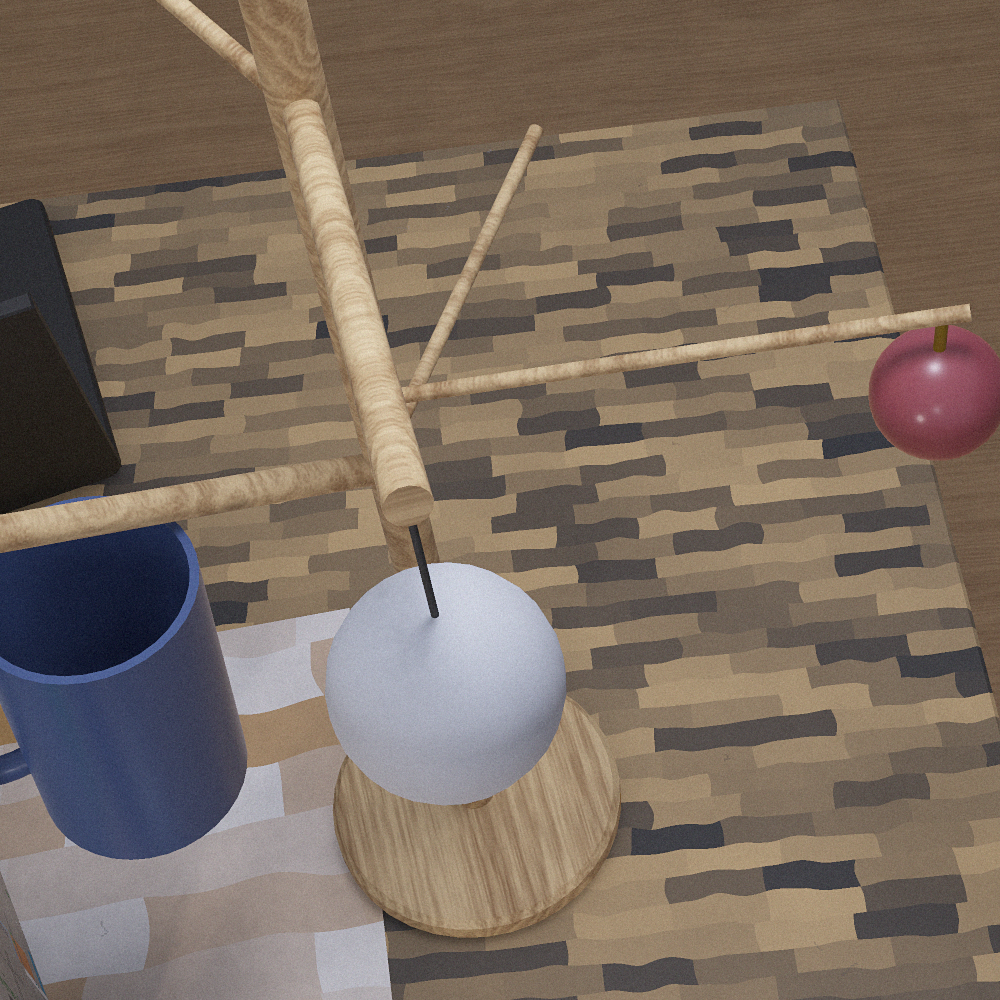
Prompt: How far into the scene is the ball at pixel [936, 394], counting from the camera in centimeters?
Response: Along the camera's viewing axis, the ball at pixel [936, 394] is 56.1 cm out.

Prompt: Give me the depth of the spot at [386, 251]. Measure in centimeters.
Response: Relative to the camera, the spot at [386, 251] sits at a depth of 104.6 cm.

Prompt: What's the distance to the spot at [927, 581] from the camera position in centimeters?
Response: The estimated depth of the spot at [927, 581] from the camera is 87.0 cm.

Prompt: Estimate depth: the spot at [367, 515]. Measure in centimeters.
Response: The spot at [367, 515] is at a depth of 93.2 cm.

